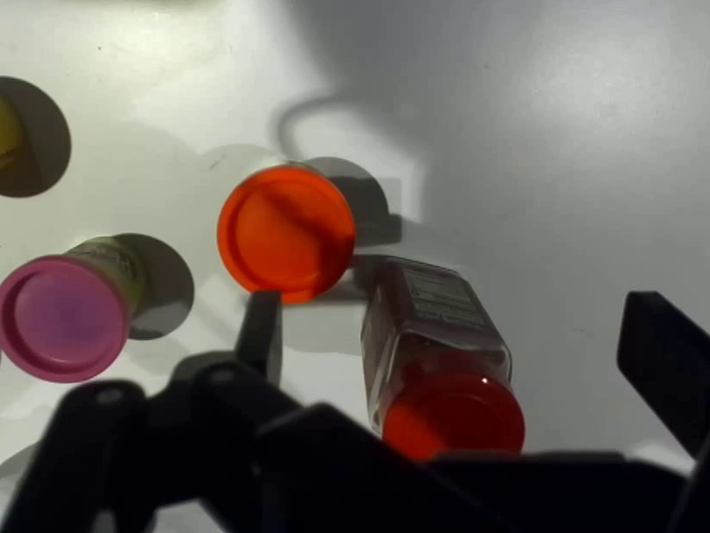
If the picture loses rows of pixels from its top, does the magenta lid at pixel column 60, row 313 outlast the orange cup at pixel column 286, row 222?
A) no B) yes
B) yes
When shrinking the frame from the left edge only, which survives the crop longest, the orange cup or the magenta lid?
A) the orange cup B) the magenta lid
A) the orange cup
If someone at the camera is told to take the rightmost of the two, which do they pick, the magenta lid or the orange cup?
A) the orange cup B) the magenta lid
A) the orange cup
